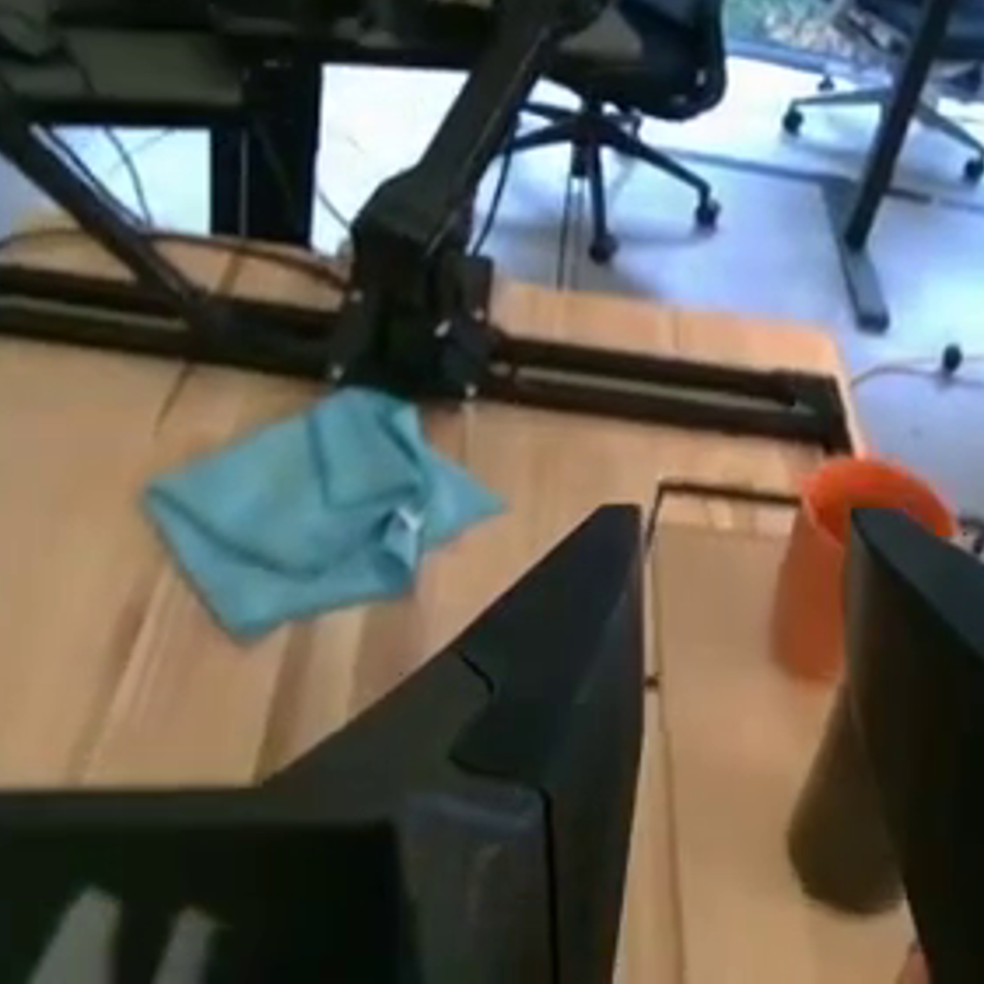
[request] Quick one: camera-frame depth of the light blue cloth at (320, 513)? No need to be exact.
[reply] Approx. 797 mm
